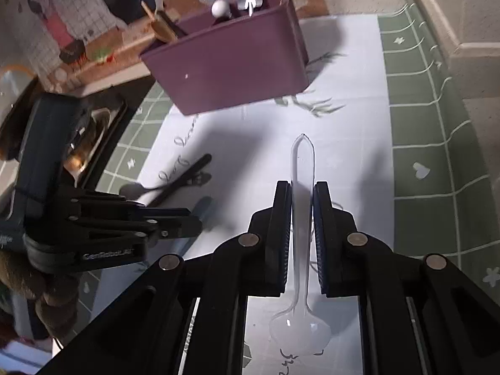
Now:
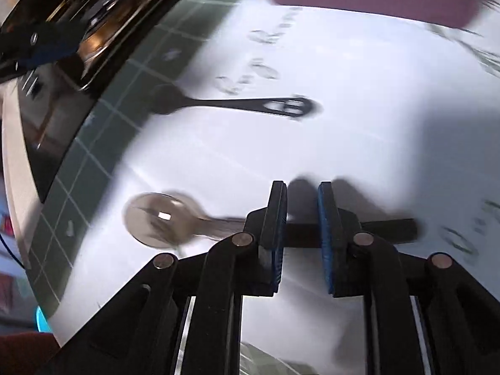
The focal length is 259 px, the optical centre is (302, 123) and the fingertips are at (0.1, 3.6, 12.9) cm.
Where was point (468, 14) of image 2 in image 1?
[303, 81]
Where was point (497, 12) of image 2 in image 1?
[333, 64]
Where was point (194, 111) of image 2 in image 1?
[150, 195]
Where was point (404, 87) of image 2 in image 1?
[257, 149]
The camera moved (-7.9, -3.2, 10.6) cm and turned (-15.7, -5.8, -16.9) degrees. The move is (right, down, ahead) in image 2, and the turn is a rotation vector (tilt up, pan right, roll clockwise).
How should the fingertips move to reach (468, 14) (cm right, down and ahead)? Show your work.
Match in image 1: (303, 81)
Lens distortion: too large to triangulate
Depth by eye ≈ 15.4 cm
Right of the camera ≈ 12.6 cm
Down from the camera ≈ -8.3 cm
From the fingertips = (right, down, depth) − fingertips = (12.6, -8.3, 15.4) − (0.1, 3.6, 12.9) = (12.5, -11.9, 2.5) cm
Would closing now pinch that exact spot? no
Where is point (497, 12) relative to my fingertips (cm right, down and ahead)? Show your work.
Match in image 1: (333, 64)
Lens distortion: too large to triangulate
Depth by eye ≈ 17.3 cm
Right of the camera ≈ 18.1 cm
Down from the camera ≈ -10.2 cm
From the fingertips = (right, down, depth) − fingertips = (18.1, -10.2, 17.3) − (0.1, 3.6, 12.9) = (18.0, -13.8, 4.4) cm
Would closing now pinch that exact spot? no
